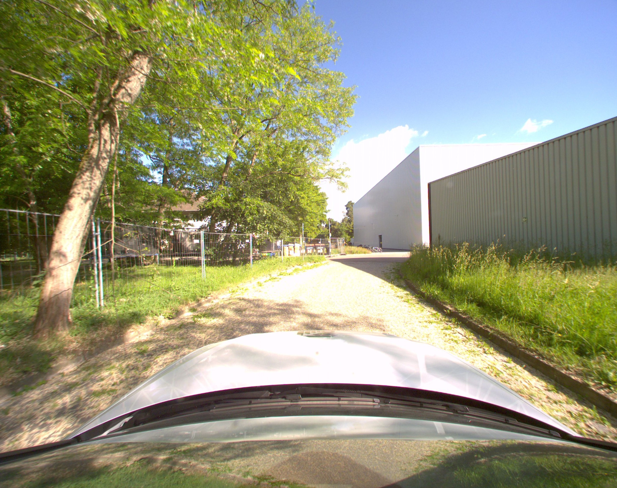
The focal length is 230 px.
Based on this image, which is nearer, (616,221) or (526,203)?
(616,221)

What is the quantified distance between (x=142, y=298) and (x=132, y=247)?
248 centimetres

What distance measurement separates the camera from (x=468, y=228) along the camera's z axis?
42.7 ft

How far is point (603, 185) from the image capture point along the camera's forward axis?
702cm

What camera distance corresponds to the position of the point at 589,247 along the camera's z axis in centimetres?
636

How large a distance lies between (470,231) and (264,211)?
37.4ft

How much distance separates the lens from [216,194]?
12720 mm

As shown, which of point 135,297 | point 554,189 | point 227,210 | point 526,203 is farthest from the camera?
point 227,210

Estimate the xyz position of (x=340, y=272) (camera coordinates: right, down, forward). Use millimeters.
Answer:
(1371, 1456, 11535)

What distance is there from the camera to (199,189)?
13.6 metres

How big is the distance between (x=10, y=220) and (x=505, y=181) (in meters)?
19.9

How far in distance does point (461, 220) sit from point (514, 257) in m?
8.59

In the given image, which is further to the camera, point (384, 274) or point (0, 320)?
point (384, 274)

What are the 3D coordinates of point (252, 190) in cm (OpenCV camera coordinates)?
(-343, -291, 1310)

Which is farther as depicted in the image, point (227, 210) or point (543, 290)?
point (227, 210)

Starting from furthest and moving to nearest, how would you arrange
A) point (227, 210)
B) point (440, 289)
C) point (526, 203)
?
point (227, 210), point (526, 203), point (440, 289)

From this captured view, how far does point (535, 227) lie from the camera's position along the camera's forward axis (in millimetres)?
9189

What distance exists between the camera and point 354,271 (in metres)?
11.5

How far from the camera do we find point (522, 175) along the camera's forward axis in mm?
9633

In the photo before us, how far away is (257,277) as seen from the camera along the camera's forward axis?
1018 centimetres

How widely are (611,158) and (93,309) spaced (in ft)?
44.7

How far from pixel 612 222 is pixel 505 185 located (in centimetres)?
410

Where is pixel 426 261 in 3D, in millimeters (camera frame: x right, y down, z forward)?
(4272, 688, 8665)
